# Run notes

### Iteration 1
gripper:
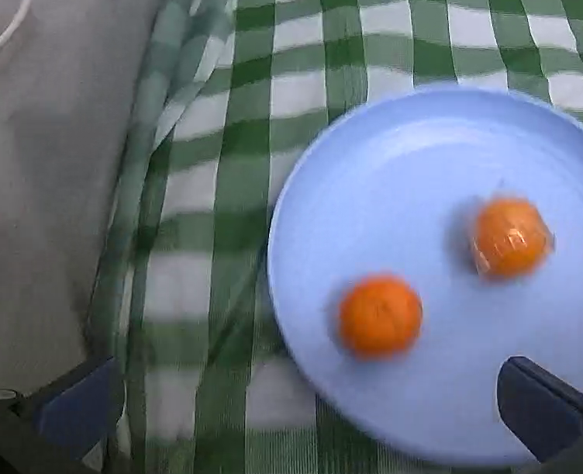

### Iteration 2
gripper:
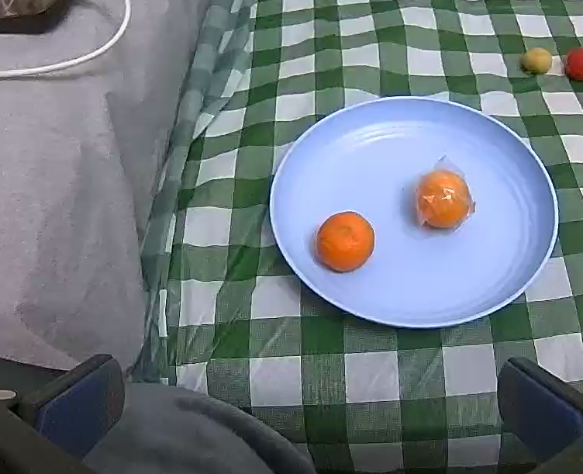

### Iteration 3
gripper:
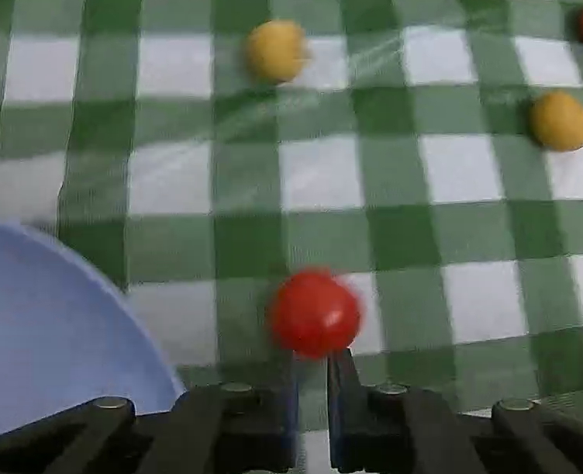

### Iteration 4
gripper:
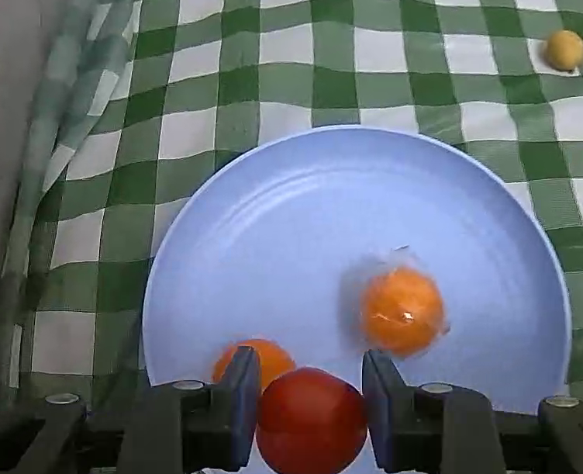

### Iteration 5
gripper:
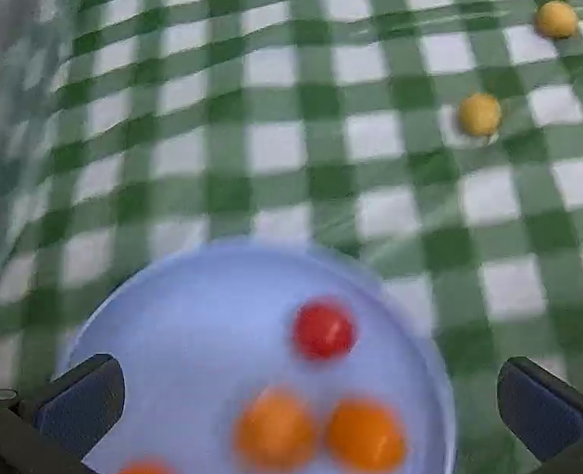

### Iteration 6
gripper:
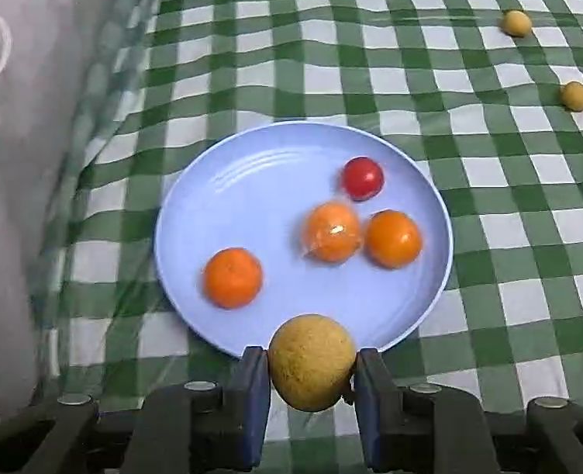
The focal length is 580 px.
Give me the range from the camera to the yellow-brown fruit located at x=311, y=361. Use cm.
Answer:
About 13.6 cm.
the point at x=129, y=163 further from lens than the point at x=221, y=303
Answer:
Yes.
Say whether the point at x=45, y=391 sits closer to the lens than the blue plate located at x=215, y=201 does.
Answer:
Yes.
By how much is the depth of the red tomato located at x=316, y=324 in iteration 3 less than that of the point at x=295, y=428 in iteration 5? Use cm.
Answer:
5.5 cm.
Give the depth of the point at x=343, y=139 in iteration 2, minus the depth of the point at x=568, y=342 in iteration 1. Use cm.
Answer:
18.7 cm.
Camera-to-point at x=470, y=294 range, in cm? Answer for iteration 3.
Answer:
About 21.9 cm.
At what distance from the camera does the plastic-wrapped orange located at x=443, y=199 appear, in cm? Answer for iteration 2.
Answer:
About 36.9 cm.
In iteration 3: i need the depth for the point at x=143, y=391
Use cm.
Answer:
About 18.1 cm.
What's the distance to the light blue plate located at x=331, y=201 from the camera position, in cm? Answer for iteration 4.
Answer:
About 29.6 cm.
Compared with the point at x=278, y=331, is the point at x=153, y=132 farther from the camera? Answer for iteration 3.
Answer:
Yes.
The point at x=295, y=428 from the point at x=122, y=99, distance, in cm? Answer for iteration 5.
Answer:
About 25.9 cm.
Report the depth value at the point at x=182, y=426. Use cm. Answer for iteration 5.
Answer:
About 27.6 cm.
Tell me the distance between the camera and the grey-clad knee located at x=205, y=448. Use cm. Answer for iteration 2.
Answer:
About 28.7 cm.
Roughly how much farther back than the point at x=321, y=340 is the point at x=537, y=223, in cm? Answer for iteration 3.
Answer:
About 4.3 cm.
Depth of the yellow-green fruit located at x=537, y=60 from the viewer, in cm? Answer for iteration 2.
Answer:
About 47.3 cm.
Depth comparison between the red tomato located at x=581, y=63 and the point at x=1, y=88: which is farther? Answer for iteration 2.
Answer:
The red tomato located at x=581, y=63.
